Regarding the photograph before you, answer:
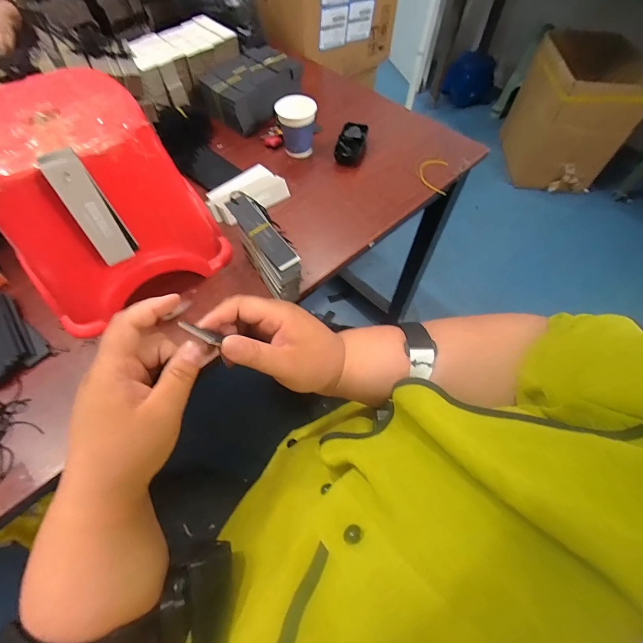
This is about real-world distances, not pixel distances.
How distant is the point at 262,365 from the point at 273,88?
2.299 feet

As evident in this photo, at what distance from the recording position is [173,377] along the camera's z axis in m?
0.240

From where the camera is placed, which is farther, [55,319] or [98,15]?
[98,15]

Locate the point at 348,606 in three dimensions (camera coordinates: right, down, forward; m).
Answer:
(0.014, 0.142, 0.174)

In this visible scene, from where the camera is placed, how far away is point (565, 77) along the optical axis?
1.396 metres

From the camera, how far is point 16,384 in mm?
453

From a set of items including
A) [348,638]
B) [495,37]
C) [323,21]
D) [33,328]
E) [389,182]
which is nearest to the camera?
[348,638]

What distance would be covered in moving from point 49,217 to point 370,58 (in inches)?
43.18

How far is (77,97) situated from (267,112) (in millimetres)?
412

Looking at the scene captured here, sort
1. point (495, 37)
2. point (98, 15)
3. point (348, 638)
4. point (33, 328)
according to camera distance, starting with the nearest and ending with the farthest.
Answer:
point (348, 638)
point (33, 328)
point (98, 15)
point (495, 37)

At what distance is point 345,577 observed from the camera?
18.6cm

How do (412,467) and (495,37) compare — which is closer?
(412,467)

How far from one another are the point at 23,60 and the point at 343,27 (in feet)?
2.553

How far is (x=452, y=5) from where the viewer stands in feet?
5.202

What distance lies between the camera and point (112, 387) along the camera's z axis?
8.63 inches

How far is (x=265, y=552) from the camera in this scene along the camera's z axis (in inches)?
11.02

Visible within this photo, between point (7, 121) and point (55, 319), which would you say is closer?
point (7, 121)

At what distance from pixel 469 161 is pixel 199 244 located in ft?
1.760

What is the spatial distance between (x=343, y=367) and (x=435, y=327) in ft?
0.317

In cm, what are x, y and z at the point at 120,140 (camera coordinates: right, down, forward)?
(-21.9, -19.7, 36.9)

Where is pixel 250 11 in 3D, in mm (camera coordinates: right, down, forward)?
(-169, -745, 810)

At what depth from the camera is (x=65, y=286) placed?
0.435 m

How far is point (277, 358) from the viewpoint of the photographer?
264 millimetres
